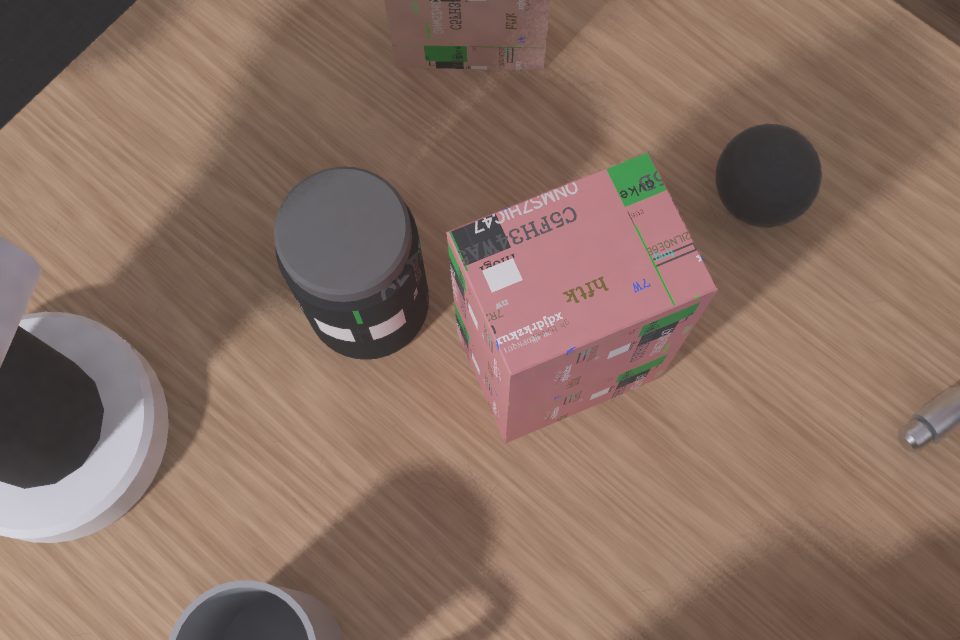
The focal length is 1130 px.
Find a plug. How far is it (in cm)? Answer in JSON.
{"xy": [932, 422], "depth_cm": 59.0}
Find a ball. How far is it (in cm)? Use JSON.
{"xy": [768, 175], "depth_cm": 59.1}
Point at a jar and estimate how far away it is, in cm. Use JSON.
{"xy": [353, 261], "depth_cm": 51.1}
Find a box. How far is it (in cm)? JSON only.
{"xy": [576, 294], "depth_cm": 45.9}
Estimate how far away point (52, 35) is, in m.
1.564
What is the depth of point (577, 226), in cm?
46.7
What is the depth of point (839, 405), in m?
0.613
